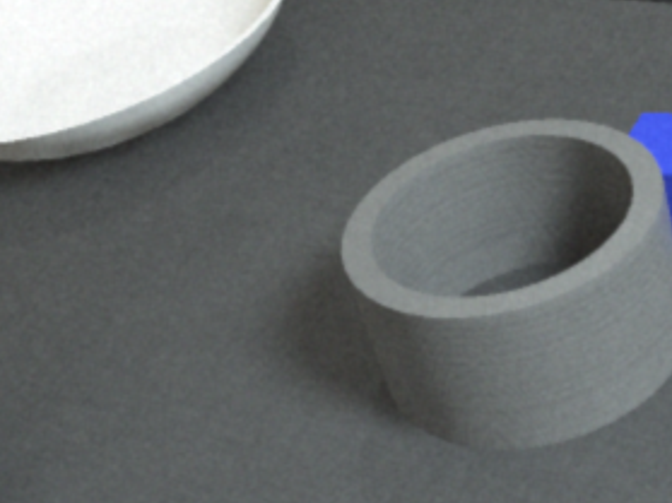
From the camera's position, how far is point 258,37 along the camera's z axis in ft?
2.022

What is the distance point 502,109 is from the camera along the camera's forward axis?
22.47 inches

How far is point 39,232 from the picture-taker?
59.8cm

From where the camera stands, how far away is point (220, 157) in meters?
0.603

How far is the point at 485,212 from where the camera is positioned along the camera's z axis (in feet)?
1.561

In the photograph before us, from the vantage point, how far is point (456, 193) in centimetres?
47.0

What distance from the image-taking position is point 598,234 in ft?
1.540

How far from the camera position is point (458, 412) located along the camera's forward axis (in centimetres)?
42.1

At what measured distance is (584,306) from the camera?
39.6 cm
